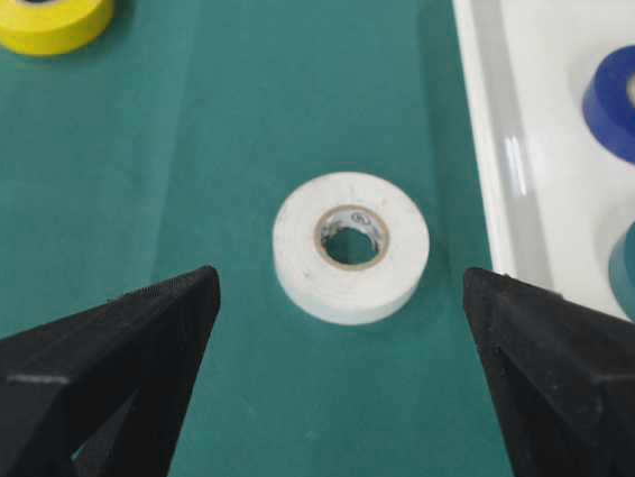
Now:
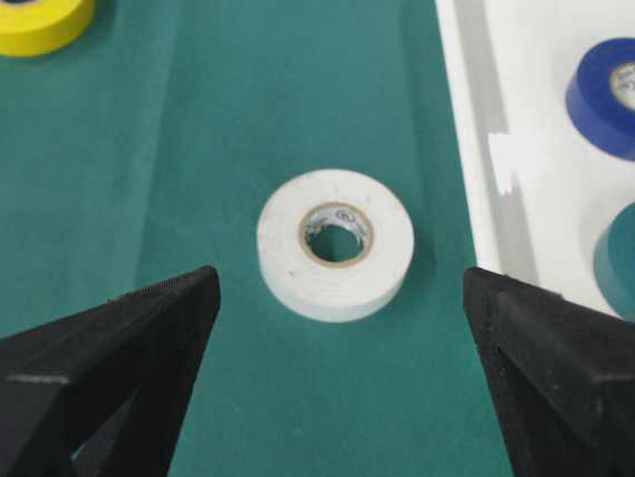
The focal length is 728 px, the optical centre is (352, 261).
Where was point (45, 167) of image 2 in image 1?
[62, 166]
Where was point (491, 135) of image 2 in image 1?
[508, 141]
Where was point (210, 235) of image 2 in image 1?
[225, 235]
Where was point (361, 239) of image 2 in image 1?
[376, 242]
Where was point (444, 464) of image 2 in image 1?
[457, 469]
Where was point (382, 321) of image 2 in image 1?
[396, 325]
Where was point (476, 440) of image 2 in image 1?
[489, 446]
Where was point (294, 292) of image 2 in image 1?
[309, 294]
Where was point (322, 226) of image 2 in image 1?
[337, 228]
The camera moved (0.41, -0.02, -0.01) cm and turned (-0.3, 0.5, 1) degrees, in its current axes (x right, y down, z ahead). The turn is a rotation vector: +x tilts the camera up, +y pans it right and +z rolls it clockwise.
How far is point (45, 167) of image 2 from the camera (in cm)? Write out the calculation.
Same point in image 1: (62, 166)
Lens distortion: small
With the camera's turn undone = (62, 166) rotated by (0.3, -0.5, -1) degrees = (53, 167)
Parallax in x = 53 - 45 = 8 px, too small to triangulate
Depth by eye ~ 36.7 cm
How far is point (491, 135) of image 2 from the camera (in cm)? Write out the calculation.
Same point in image 1: (508, 141)
Lens distortion: small
With the camera's turn undone = (508, 141) rotated by (0.3, -0.5, -1) degrees = (499, 135)
Parallax in x = 499 - 491 = 8 px, too small to triangulate
Depth by eye ~ 39.8 cm
